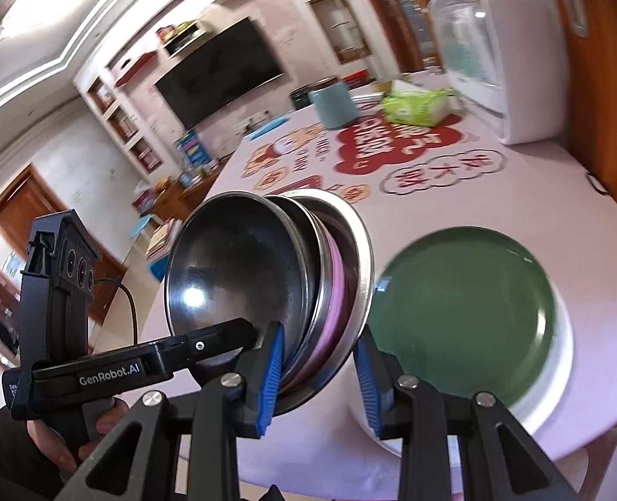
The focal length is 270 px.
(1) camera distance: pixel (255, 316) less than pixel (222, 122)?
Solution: Yep
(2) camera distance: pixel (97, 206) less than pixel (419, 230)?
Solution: Nope
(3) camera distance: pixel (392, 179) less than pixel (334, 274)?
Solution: Nope
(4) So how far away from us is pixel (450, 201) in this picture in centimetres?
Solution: 32.1 centimeters.
